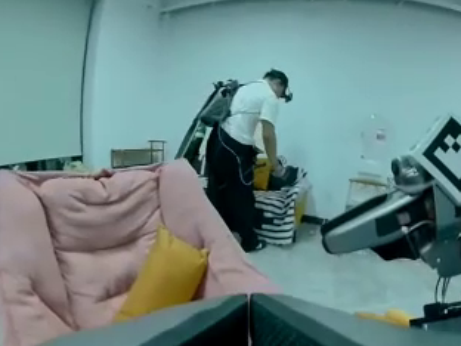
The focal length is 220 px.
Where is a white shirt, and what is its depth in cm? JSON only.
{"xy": [256, 101], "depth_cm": 150.3}
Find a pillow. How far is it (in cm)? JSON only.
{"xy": [175, 266], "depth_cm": 55.8}
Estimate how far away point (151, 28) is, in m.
2.56
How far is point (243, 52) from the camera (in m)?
2.47
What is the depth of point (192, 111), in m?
2.84
